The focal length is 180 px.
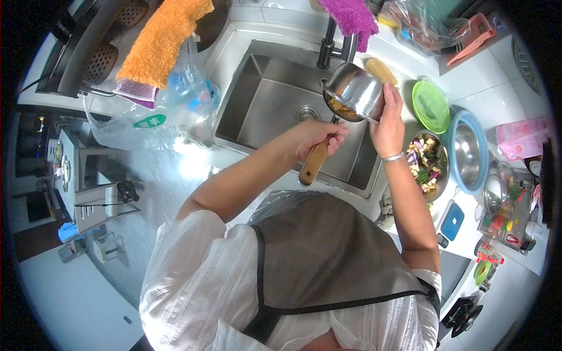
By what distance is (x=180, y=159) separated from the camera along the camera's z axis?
154.1 centimetres

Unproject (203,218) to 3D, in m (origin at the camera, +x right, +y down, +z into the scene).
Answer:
(-0.109, 0.051, 0.236)

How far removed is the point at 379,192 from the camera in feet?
1.831

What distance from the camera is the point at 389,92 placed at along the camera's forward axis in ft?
0.871

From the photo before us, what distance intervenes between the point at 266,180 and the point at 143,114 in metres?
0.346

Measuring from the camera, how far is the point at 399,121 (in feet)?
0.961

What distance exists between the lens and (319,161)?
0.303 metres

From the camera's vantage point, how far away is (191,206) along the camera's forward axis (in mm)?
308

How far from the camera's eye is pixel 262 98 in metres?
0.780

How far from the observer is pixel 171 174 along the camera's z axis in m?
1.569

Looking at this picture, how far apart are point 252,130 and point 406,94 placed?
0.694 metres

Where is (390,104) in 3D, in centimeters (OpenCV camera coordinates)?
(21.0, -15.0, 27.0)

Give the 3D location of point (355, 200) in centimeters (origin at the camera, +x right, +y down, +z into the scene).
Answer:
(24.8, 5.8, 55.3)

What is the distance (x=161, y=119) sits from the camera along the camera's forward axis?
36.0cm

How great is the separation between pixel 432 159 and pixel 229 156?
71.8 centimetres

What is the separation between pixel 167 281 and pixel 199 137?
0.482 m
